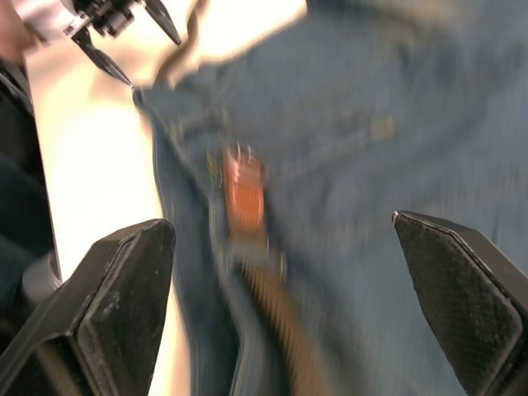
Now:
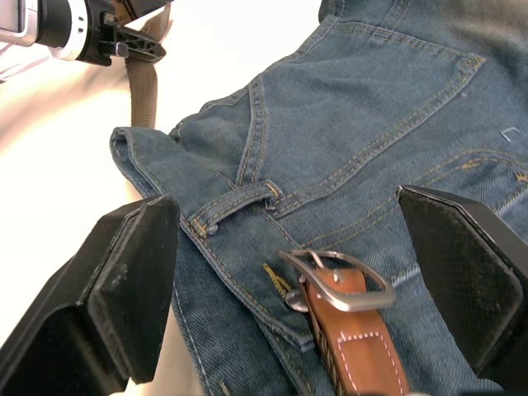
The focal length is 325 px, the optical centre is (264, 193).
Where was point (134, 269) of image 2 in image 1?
on the gripper
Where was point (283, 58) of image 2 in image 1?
out of view
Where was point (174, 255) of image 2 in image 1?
on the gripper
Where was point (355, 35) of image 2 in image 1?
out of view
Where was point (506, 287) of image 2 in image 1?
on the gripper
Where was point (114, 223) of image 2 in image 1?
on the gripper
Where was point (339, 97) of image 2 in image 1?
out of view
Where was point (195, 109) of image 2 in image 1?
out of view
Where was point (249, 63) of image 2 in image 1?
out of view
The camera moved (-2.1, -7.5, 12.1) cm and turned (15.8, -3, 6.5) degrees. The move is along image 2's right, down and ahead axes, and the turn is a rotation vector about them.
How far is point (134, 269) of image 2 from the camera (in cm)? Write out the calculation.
Same point in image 1: it moves with the camera, so can't triangulate
Depth by eye: about 6.5 cm
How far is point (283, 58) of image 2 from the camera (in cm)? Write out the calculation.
Same point in image 1: out of view, so can't triangulate
Depth by eye: about 32.5 cm
